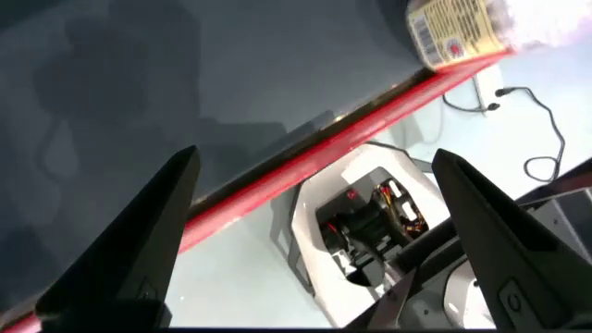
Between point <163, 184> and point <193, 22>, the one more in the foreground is point <163, 184>.
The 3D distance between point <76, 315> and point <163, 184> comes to 51 mm.
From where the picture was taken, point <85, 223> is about 203 mm away.
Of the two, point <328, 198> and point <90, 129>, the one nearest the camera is point <90, 129>.
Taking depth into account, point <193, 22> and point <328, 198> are 856 mm apart.
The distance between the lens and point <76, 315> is 61 mm.
